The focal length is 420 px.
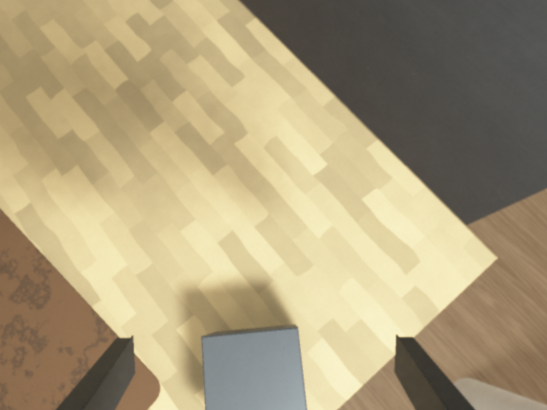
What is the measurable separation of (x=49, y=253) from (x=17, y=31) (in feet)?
0.66

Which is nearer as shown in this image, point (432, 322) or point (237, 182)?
point (237, 182)

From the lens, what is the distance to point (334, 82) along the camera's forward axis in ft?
2.08

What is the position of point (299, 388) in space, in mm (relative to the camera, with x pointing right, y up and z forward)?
(14, -100, 230)

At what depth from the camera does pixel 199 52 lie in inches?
13.63

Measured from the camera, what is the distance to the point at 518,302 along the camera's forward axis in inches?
36.70

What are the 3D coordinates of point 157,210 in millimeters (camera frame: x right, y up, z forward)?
(-88, -4, 313)

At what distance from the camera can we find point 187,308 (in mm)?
295

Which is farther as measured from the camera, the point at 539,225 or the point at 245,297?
the point at 539,225

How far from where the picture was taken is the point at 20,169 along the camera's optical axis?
323mm

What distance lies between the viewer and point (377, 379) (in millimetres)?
898

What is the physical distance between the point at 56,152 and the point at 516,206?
99.0cm

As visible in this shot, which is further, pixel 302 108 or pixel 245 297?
pixel 302 108

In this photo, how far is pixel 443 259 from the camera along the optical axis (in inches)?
11.86

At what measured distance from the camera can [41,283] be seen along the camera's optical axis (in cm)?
29.9

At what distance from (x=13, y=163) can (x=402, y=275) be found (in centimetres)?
30.9

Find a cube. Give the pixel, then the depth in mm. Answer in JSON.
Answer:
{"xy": [254, 379], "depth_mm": 231}

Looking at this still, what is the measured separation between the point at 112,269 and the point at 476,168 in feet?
1.36
